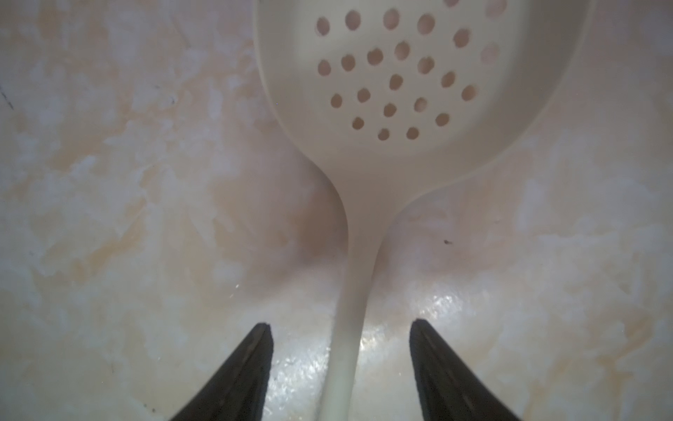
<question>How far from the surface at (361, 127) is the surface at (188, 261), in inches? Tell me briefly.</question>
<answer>The straight-line distance between the surface at (188, 261) and the surface at (361, 127) is 4.4 inches.</answer>
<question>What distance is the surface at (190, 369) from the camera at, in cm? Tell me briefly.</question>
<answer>From where the picture was taken, the surface at (190, 369) is about 13.3 centimetres away.</answer>
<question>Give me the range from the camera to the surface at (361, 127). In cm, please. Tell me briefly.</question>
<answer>The z-distance from the camera to the surface at (361, 127) is 10.7 centimetres.</answer>
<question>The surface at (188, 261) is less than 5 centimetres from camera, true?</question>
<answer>Nope</answer>
